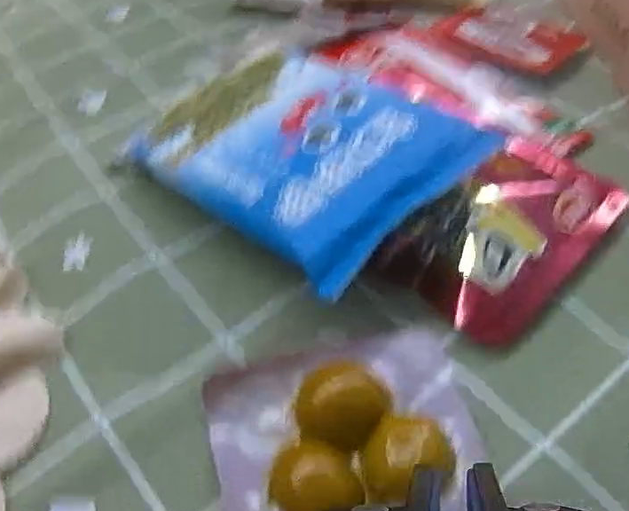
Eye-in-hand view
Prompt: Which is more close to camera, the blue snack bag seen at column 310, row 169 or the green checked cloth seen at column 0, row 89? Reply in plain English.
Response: It's the blue snack bag.

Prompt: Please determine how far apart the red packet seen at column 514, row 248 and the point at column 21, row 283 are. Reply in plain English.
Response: About 18.6 cm apart.

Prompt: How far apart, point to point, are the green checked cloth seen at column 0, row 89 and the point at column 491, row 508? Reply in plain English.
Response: 35.7 cm

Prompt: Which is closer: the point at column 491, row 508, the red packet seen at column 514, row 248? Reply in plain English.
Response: It's the point at column 491, row 508.

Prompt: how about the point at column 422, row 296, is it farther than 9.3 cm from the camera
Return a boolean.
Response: true

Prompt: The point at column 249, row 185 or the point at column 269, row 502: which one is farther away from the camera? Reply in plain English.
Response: The point at column 249, row 185 is farther.

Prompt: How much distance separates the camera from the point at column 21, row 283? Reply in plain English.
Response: I'd estimate 24.3 cm.

